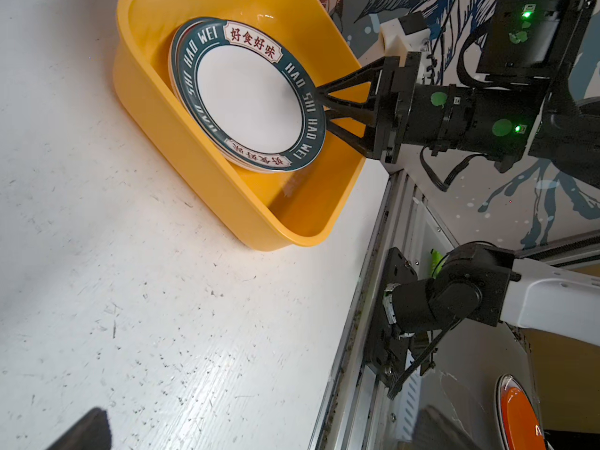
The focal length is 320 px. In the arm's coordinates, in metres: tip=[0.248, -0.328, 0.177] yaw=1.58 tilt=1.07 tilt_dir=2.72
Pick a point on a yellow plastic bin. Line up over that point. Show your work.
Yellow plastic bin: at (153, 110)
Where the gripper would land: (108, 415)
Error right in the picture ≈ -0.017 m (as if seen from straight overhead; perspective puts the point's pixel right of the landing spot)
Error up in the picture ≈ 0.202 m
Picture right, in the arm's axes = (cos(yaw), sin(yaw)) = (cos(1.58), sin(1.58)) = (-0.009, 1.000)
Picture up, in the arm's axes = (-sin(yaw), cos(yaw)) = (-1.000, -0.009)
Move = error right × picture right + error up × picture up = -0.017 × (-0.009, 1.000) + 0.202 × (-1.000, -0.009) = (-0.202, -0.019) m
Goal = tip + move = (0.248, -0.328) + (-0.202, -0.019) = (0.046, -0.347) m
Distance to move = √((-0.202)² + (-0.019)²) = 0.203 m
Lined up to begin with (within 0.02 m)? 0.203 ≥ 0.02, so no
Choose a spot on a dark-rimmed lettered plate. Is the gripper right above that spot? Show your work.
Dark-rimmed lettered plate: at (247, 95)
Where the gripper would land: (108, 415)
Error right in the picture ≈ 0.089 m
Error up in the picture ≈ 0.311 m
Picture right, in the arm's axes = (cos(yaw), sin(yaw)) = (cos(1.58), sin(1.58)) = (-0.009, 1.000)
Picture up, in the arm's axes = (-sin(yaw), cos(yaw)) = (-1.000, -0.009)
Move = error right × picture right + error up × picture up = 0.089 × (-0.009, 1.000) + 0.311 × (-1.000, -0.009) = (-0.312, 0.086) m
Goal = tip + move = (0.248, -0.328) + (-0.312, 0.086) = (-0.064, -0.242) m
Distance to move = √((-0.312)² + 0.086²) = 0.324 m
Lined up (within 0.02 m)? 0.324 ≥ 0.02, so no
